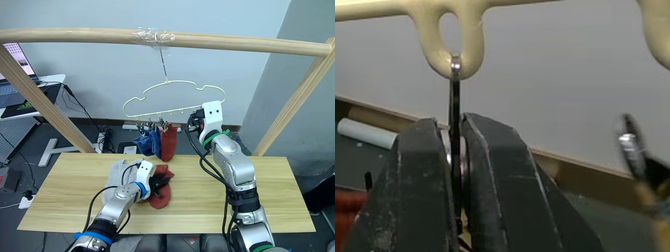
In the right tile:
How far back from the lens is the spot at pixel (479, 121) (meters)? 0.095 meters
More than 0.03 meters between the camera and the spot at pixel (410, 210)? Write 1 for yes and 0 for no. 1
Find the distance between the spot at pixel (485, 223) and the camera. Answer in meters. 0.073 meters
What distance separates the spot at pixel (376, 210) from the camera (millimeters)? 72 millimeters
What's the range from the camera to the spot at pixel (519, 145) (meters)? 0.086 meters
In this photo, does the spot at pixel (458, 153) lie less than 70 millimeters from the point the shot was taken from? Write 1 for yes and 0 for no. 0
